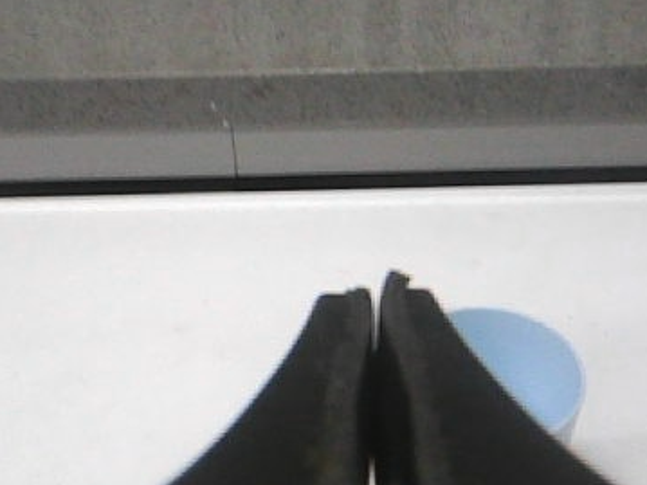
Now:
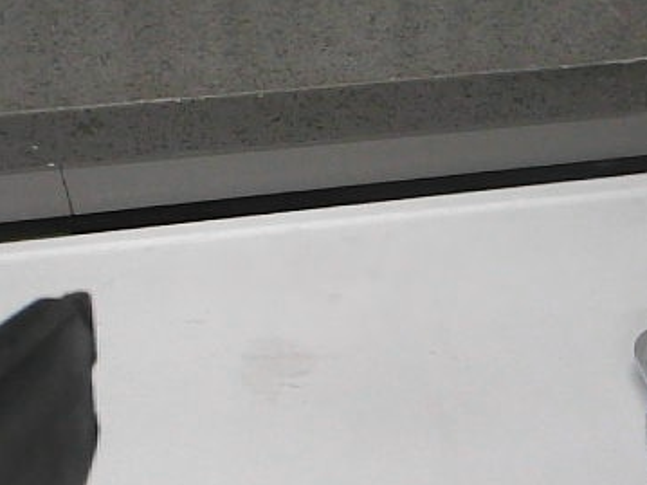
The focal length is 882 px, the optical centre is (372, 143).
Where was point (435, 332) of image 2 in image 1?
[576, 302]
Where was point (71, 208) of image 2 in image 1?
[236, 169]
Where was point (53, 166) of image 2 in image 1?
[226, 127]
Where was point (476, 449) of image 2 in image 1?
[615, 405]
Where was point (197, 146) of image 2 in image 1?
[356, 117]
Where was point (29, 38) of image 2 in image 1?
[213, 19]
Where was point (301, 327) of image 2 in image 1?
[445, 286]
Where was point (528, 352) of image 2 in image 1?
out of view
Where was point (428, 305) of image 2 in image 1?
[569, 278]
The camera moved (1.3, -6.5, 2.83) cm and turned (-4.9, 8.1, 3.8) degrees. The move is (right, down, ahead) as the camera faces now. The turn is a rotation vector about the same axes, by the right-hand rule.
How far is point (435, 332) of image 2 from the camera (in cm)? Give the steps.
Same point in image 1: (576, 302)
Lens distortion: small
Corrected for the turn = (576, 302) rotated by (4.9, -8.1, -3.8) degrees = (454, 213)
Shift in y = 213 − 332 = -119 px
Pixels from centre = 213 − 143 = 70 px
Depth = (focal length × move down − pixels from centre × move ahead) / shift = (882 × (-6.5) − 70 × 2.83) / (-119) = (-5733 − 198.1) / (-119) = -5931.1 / (-119) = 49.8 cm
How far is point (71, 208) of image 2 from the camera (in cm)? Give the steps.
Same point in image 1: (236, 169)
Lens distortion: small
Corrected for the turn = (236, 169) rotated by (4.9, -8.1, -3.8) degrees = (104, 107)
Shift in y = 107 − 208 = -101 px
Pixels from centre = 107 − 143 = -36 px
Depth = (focal length × move down − pixels from centre × move ahead) / shift = (882 × (-6.5) − (-36) × 2.83) / (-101) = (-5733 − (-101.88)) / (-101) = -5631.12 / (-101) = 55.8 cm
